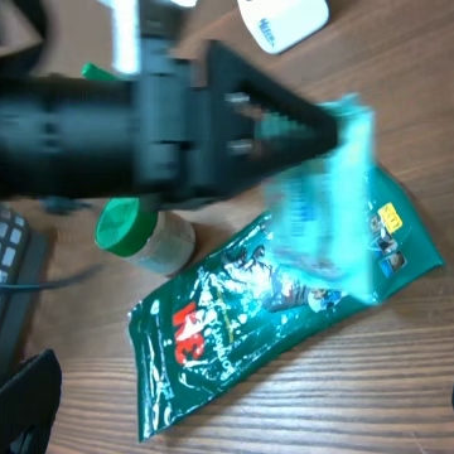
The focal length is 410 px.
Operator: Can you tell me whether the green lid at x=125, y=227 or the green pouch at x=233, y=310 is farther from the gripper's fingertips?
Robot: green lid
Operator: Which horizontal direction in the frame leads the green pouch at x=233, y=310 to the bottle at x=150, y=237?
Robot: left
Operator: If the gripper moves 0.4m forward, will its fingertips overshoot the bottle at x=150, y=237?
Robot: Yep
